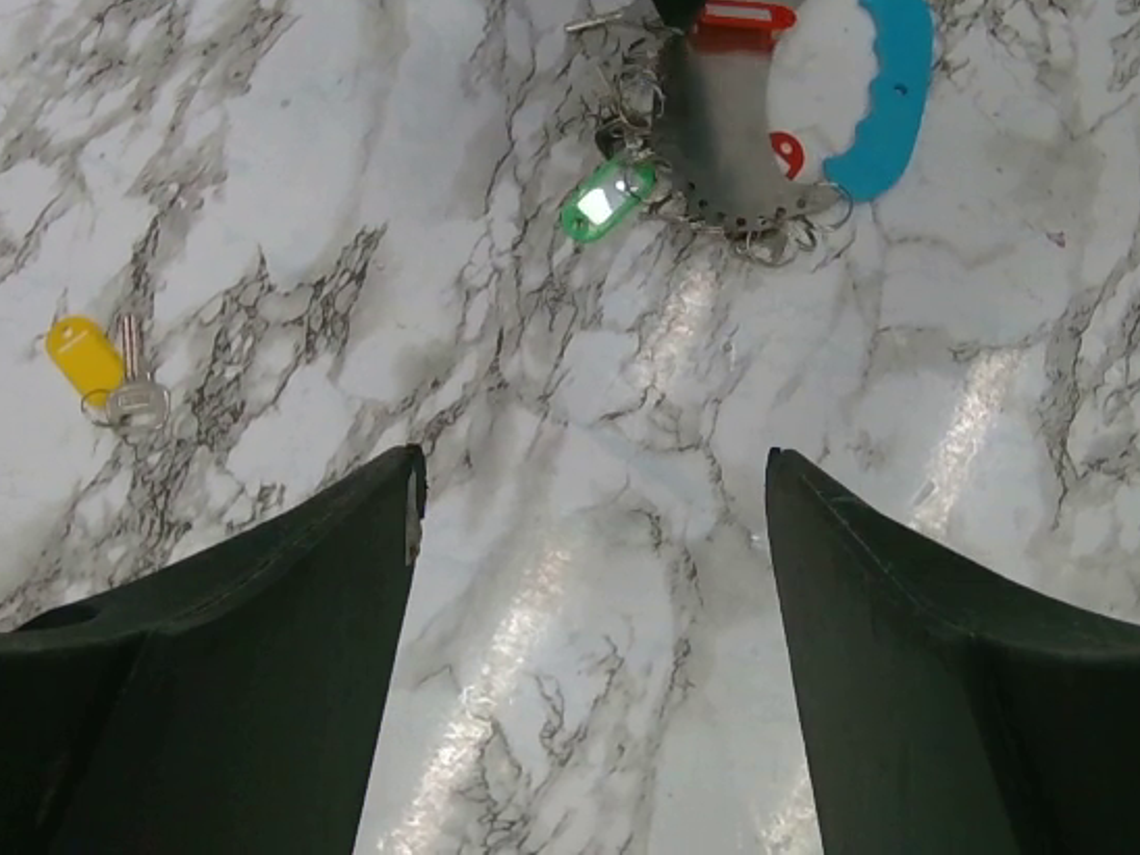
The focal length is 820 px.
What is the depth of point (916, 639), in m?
0.074
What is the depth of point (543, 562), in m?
0.336
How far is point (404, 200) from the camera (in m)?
0.373
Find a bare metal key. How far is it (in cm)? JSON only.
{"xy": [138, 402], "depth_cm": 35.2}
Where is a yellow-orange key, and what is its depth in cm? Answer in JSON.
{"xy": [78, 346], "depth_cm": 36.0}
